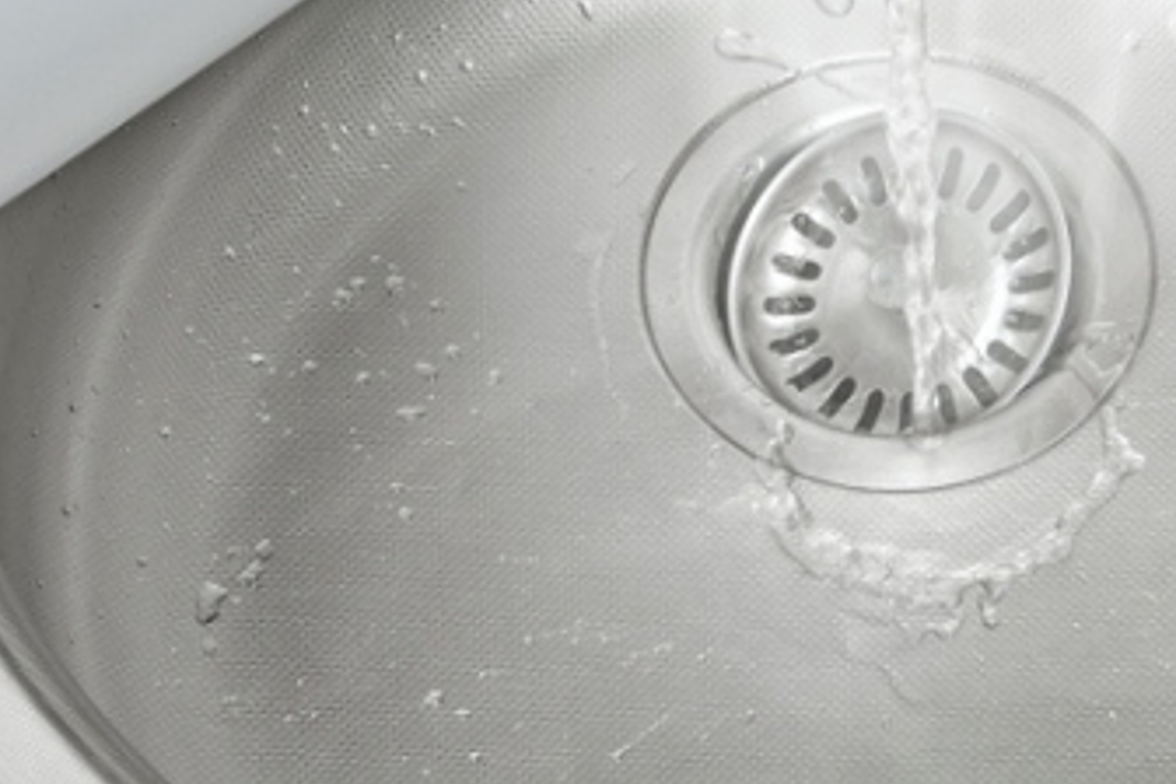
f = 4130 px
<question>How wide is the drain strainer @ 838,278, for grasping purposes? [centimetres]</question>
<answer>~11.3 cm</answer>
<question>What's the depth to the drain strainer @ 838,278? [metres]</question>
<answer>~0.915 m</answer>
